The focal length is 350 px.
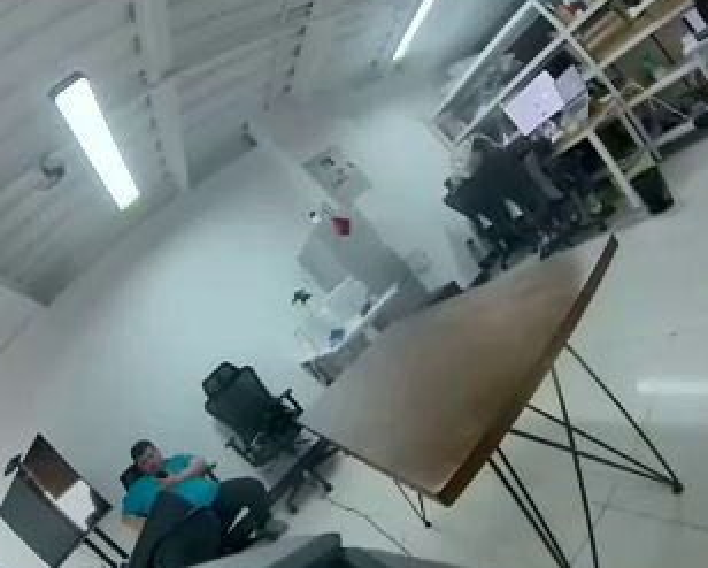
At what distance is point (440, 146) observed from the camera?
3.893 metres

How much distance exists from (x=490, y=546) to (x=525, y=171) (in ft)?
7.376

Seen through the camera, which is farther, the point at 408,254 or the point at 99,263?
the point at 408,254

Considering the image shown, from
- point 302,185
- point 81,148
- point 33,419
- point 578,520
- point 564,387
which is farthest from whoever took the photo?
point 302,185

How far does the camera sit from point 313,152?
10.681ft

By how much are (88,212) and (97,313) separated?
79.8 cm

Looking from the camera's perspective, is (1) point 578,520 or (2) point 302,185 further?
(2) point 302,185

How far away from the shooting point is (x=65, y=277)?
2.362 meters

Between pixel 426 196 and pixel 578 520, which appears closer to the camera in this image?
pixel 578 520

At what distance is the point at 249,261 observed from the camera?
2889 millimetres

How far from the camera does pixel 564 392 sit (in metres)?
1.261

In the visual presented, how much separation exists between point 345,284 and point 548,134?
2.057 meters

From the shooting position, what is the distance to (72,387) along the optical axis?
213.0 centimetres

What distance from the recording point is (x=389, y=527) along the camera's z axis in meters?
1.266

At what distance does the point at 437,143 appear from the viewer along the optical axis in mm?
3891

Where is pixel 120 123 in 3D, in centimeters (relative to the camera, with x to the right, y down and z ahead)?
(-149.2, -113.3, 200.5)

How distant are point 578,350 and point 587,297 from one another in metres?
1.169

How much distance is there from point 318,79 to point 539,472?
3790 millimetres

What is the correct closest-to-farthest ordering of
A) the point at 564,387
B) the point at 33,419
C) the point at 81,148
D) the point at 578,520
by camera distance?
the point at 578,520 → the point at 564,387 → the point at 81,148 → the point at 33,419

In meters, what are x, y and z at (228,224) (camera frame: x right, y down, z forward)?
(-1.068, -0.542, 2.936)

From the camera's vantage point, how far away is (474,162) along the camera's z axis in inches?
91.08

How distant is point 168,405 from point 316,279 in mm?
1595

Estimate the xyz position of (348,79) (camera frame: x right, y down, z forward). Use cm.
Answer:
(-4.5, -230.3, 378.5)
